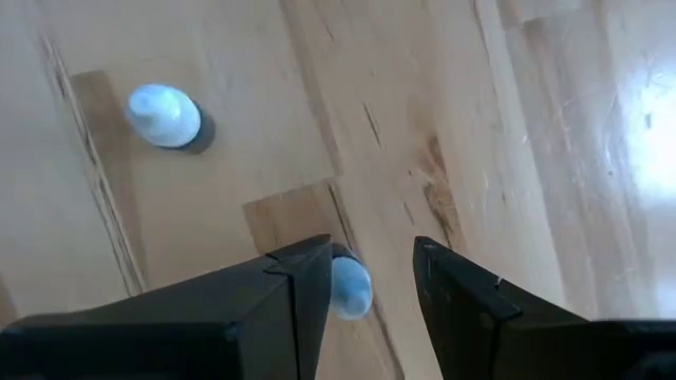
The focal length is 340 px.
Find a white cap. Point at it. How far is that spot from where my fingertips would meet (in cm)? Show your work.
Where the fingertips would meet: pixel (377, 250), depth ≈ 10.9 cm
White cap: pixel (163, 112), depth ≈ 9.2 cm
Ahead = object depth − fingertip depth = 9.2 − 10.9 = -1.7 cm
Right of the fingertips ≈ -6.0 cm
Down from the fingertips ≈ -4.0 cm
Total distance = √(ahead² + right² + down²) = √((-1.7)² + (-6.0)² + (-4.0)²) = 7.4 cm
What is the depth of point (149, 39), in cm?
12.9
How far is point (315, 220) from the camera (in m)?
0.14
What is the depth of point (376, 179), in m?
0.15
